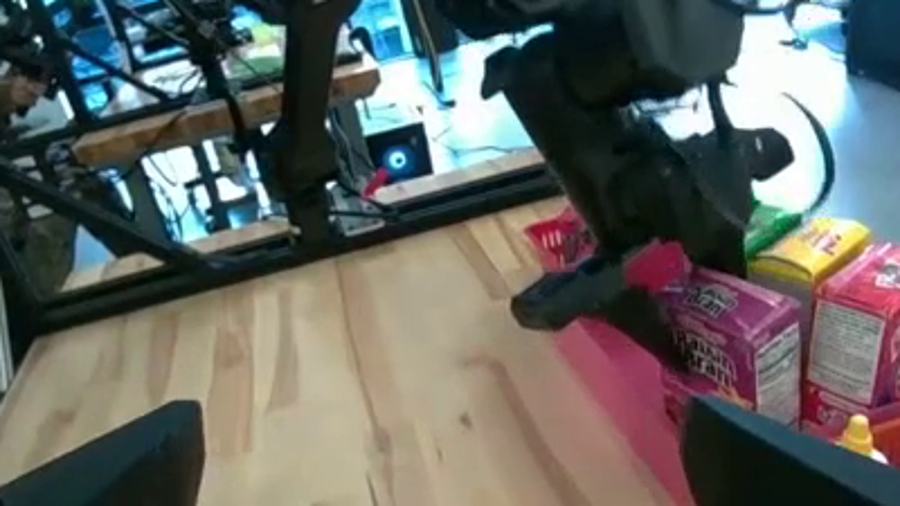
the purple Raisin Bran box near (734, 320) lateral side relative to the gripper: right
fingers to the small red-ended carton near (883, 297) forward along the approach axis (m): 0.273
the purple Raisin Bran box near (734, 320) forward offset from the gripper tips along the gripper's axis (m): 0.285
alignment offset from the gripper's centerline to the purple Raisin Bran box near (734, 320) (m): 0.181 right, then 0.092 down
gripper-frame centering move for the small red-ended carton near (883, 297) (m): 0.253 right, then 0.074 down
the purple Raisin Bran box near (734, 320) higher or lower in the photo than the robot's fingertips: higher
